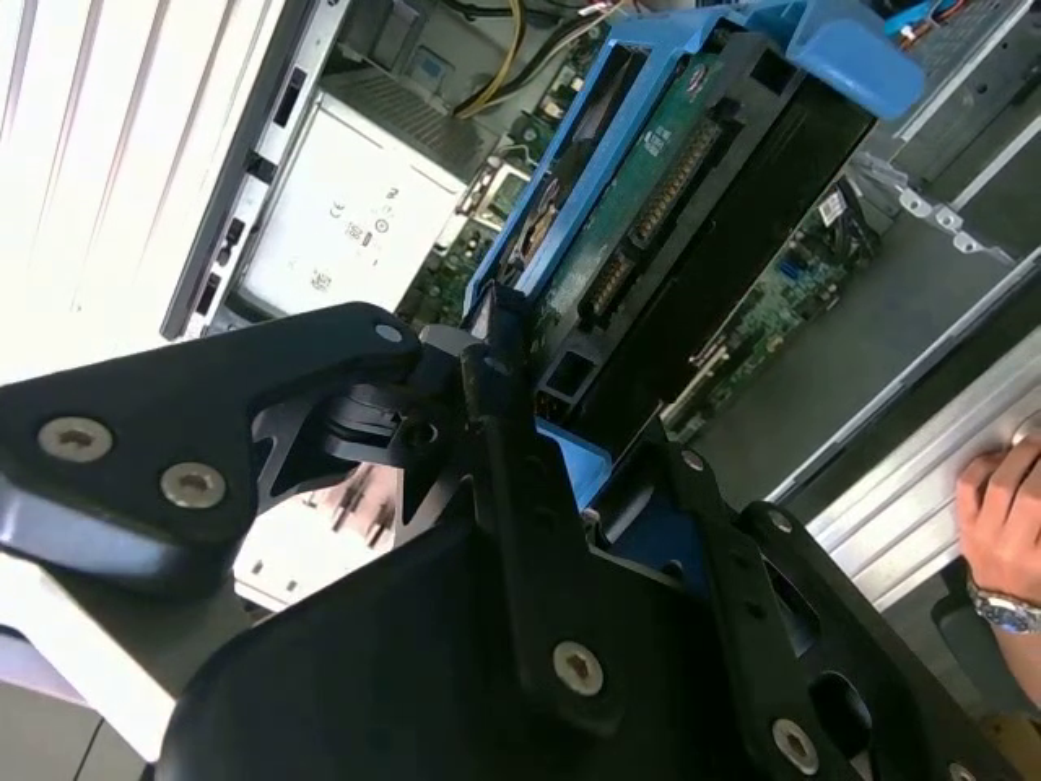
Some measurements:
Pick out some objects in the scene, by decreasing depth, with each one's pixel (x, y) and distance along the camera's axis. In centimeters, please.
- metal wristwatch: [1010, 614]; 55.2 cm
- green circuit board: [436, 295]; 48.4 cm
- green circuit board: [801, 283]; 45.7 cm
- green circuit board: [535, 129]; 42.2 cm
- open metal computer case: [862, 423]; 33.8 cm
- green circuit board: [679, 135]; 11.6 cm

